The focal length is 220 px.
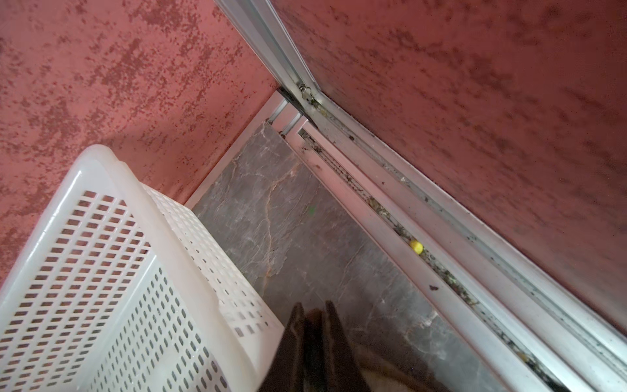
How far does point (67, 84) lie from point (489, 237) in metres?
0.362

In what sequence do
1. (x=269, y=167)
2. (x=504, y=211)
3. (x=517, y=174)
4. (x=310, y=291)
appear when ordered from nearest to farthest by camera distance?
1. (x=517, y=174)
2. (x=504, y=211)
3. (x=310, y=291)
4. (x=269, y=167)

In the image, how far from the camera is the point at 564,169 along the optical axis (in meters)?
0.084

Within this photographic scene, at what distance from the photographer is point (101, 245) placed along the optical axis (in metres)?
0.235

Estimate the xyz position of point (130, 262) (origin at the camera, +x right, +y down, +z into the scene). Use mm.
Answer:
(-209, 79, 257)

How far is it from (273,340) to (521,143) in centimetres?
17.7

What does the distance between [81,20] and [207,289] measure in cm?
19.4

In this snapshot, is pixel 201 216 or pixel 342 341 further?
pixel 201 216

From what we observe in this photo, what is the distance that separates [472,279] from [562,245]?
0.199 ft

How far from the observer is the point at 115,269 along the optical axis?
250 mm

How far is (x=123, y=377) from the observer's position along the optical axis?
259 millimetres

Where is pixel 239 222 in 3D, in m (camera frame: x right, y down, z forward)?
(-0.078, 0.033, 0.244)

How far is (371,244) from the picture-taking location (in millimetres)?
185

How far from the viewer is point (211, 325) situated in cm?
10.6

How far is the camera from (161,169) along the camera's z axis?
0.256m

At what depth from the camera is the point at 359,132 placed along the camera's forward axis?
0.266m

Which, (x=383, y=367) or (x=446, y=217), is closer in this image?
(x=383, y=367)
